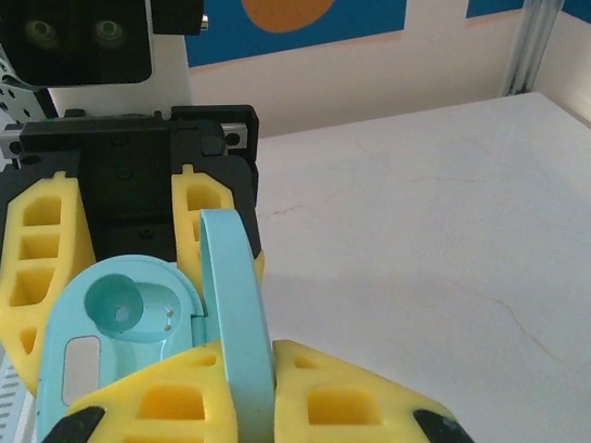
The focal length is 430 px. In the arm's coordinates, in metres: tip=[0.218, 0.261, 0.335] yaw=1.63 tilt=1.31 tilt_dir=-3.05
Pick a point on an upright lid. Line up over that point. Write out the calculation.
Upright lid: at (238, 339)
Going straight down, the gripper lands at: (257, 361)
Gap right in the image ≈ -0.002 m
Gap up in the image ≈ -0.009 m (measured in the arm's xy plane; from this camera angle, the point appears above the landing spot)
Image right, in the arm's axes = (cos(yaw), sin(yaw)) = (cos(1.63), sin(1.63)) = (-0.059, 0.998)
Image up, in the arm's axes = (-sin(yaw), cos(yaw)) = (-0.998, -0.059)
Move = gap right × image right + gap up × image up = -0.002 × (-0.059, 0.998) + (-0.009) × (-0.998, -0.059) = (0.009, -0.001) m
Goal = tip + move = (0.218, 0.261) + (0.009, -0.001) = (0.227, 0.260) m
Distance to move = √(0.009² + (-0.001)²) = 0.009 m
Lined up before the move (within 0.02 m)? 0.009 < 0.02, so yes
